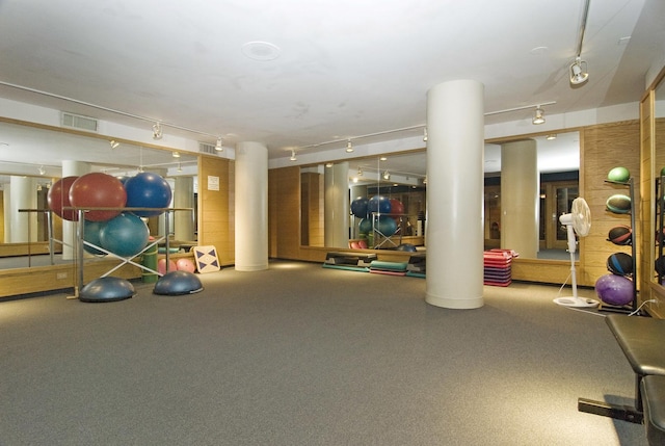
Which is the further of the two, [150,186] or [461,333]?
[150,186]

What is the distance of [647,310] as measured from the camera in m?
4.02

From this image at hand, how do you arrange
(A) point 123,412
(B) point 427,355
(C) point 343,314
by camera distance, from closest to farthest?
(A) point 123,412
(B) point 427,355
(C) point 343,314

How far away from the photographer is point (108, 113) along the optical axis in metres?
5.65

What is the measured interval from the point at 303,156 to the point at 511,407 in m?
7.71

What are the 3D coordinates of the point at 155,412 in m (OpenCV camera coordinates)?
(-1.00, 1.07, 2.03)

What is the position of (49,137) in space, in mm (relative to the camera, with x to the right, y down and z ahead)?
(-4810, -1448, 6086)

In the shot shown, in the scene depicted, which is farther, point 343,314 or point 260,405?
point 343,314

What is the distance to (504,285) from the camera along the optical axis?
5.75 m

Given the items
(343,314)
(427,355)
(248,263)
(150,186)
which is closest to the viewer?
(427,355)

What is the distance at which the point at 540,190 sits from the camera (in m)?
6.82

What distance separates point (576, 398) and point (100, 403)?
2.87m

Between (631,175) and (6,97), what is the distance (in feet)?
28.8

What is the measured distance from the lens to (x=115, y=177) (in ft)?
18.1

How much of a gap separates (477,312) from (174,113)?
5282 mm

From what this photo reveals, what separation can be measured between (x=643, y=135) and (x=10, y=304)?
26.6ft

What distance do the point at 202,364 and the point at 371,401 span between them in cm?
134

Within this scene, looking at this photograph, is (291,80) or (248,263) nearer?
(291,80)

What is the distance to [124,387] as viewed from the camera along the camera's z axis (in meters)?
2.34

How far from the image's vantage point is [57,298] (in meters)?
4.99

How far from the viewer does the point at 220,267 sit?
800 cm

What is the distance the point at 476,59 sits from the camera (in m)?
3.88

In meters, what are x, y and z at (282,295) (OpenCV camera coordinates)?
(-0.73, 1.05, 5.17)
